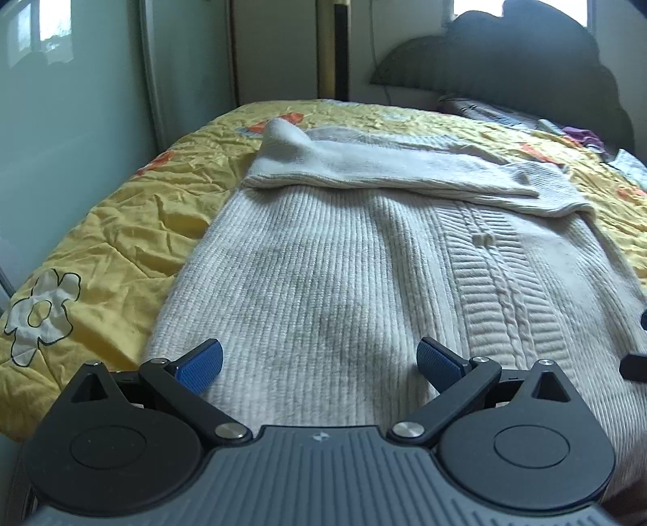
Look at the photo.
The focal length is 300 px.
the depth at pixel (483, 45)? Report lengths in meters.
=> Close to 1.130 meters.
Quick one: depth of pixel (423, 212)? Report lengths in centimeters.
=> Roughly 28.3 centimeters.
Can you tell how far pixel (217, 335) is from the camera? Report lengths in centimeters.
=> 16.8 centimeters from the camera.
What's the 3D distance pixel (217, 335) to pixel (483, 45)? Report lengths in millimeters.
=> Just about 1844 millimeters.
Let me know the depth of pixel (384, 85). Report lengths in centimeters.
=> Estimated at 135.8 centimeters.
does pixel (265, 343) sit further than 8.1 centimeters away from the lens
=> yep
